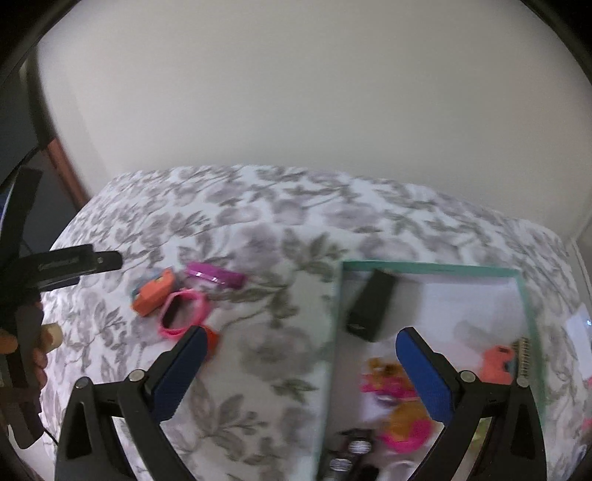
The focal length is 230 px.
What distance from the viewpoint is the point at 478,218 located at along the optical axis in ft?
0.882

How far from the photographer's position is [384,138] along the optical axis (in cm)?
30.9

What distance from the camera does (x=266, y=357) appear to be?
19.1 cm

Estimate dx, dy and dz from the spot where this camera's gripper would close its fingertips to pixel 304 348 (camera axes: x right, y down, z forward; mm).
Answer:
(3, 42, 64)

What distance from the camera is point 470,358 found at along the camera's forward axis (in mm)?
158

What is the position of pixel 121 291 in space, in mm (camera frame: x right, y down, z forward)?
(-257, 44, 252)

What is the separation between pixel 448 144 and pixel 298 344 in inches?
14.04

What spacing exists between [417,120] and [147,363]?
18.91 inches

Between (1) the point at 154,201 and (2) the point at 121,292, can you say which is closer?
(2) the point at 121,292

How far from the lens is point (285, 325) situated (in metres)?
0.209

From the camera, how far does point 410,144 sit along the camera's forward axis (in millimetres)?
298

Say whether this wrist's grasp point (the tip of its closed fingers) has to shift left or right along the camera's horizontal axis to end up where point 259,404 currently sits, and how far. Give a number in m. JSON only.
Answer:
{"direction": "left", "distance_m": 0.036}

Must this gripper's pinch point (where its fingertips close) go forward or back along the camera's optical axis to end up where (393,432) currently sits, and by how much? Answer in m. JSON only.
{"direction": "back", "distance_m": 0.019}

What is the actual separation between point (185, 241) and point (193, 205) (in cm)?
8.9

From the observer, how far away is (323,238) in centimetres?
26.7

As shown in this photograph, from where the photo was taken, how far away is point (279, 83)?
0.292 meters

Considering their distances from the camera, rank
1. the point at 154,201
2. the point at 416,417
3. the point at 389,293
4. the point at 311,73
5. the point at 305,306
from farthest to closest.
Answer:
the point at 154,201, the point at 311,73, the point at 305,306, the point at 389,293, the point at 416,417

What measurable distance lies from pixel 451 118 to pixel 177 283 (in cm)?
44.6

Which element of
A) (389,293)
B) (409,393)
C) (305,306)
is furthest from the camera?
(305,306)

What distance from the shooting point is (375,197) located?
0.309m

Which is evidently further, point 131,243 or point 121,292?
point 131,243

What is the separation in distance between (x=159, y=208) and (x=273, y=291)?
0.993 feet

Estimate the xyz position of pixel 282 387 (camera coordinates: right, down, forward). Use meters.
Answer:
(-0.015, 0.108, 0.173)

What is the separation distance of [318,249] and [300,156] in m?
0.217

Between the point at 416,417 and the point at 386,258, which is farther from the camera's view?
the point at 386,258

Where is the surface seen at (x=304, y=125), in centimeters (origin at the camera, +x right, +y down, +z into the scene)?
(0.7, -23.1, 33.9)

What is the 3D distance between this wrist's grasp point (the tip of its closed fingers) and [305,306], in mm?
91
